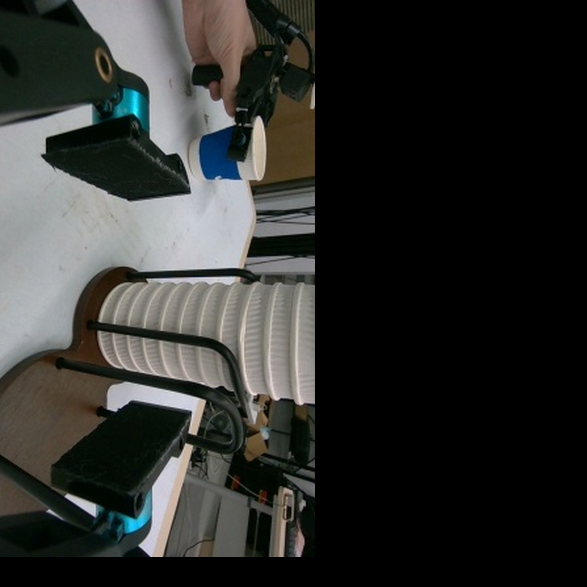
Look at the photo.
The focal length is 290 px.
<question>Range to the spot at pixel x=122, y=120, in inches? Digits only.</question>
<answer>2.8</answer>
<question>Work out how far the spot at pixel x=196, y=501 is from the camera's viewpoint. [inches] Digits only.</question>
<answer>75.4</answer>
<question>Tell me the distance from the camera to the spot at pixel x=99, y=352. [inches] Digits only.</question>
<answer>9.2</answer>
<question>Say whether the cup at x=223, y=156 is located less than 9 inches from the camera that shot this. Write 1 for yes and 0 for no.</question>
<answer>0</answer>
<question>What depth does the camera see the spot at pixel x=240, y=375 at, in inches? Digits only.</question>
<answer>6.9</answer>
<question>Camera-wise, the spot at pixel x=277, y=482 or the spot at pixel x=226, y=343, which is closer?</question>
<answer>spot at pixel x=226, y=343</answer>
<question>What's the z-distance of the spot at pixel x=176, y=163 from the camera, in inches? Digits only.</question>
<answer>3.8</answer>
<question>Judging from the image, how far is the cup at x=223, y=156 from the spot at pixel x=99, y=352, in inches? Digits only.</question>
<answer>11.6</answer>
